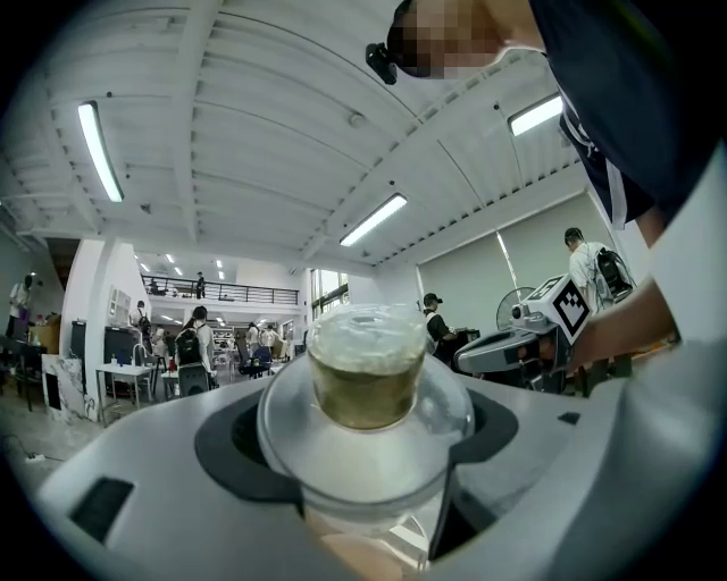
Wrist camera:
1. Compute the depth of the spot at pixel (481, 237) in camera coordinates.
270 cm, roughly.
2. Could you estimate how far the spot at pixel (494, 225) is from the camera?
Roughly 239 cm.
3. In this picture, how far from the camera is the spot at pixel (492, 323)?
256 cm.
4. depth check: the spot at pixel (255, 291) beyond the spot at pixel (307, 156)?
Yes.
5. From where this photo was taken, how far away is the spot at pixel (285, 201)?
I'd say 200 cm.
